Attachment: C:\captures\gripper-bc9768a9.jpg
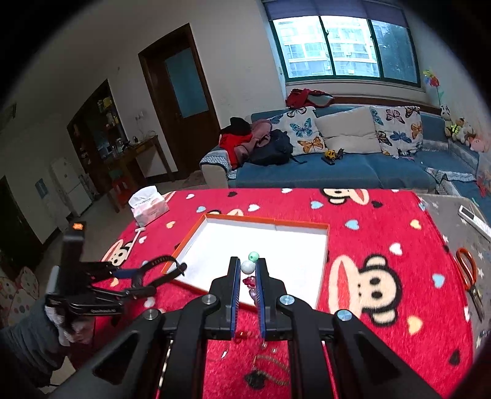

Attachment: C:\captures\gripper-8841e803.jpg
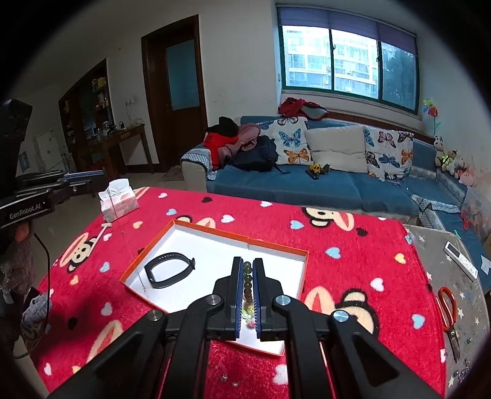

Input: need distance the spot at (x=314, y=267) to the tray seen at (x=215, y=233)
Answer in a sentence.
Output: The tray seen at (x=215, y=233) lies at a distance from the spot at (x=314, y=267) of about 0.20m.
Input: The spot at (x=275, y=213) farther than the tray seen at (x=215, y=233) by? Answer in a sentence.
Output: How much farther the spot at (x=275, y=213) is than the tray seen at (x=215, y=233) from the camera: 0.08m.
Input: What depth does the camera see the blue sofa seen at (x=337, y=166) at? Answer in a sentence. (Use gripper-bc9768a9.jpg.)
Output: The image puts the blue sofa seen at (x=337, y=166) at a depth of 1.26m.
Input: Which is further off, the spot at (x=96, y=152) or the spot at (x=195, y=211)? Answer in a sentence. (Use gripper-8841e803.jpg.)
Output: Between the spot at (x=96, y=152) and the spot at (x=195, y=211), the greater distance from the camera belongs to the spot at (x=96, y=152).
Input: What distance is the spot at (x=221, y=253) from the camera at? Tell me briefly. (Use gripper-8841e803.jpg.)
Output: Measured from the camera, the spot at (x=221, y=253) is 0.35m away.
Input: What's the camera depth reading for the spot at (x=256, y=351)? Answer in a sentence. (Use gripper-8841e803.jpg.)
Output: Along the camera's viewing axis, the spot at (x=256, y=351) is 0.20m out.
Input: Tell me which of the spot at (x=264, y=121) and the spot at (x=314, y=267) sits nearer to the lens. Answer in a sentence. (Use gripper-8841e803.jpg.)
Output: The spot at (x=264, y=121) and the spot at (x=314, y=267) differ in depth, and the closer of them is the spot at (x=314, y=267).
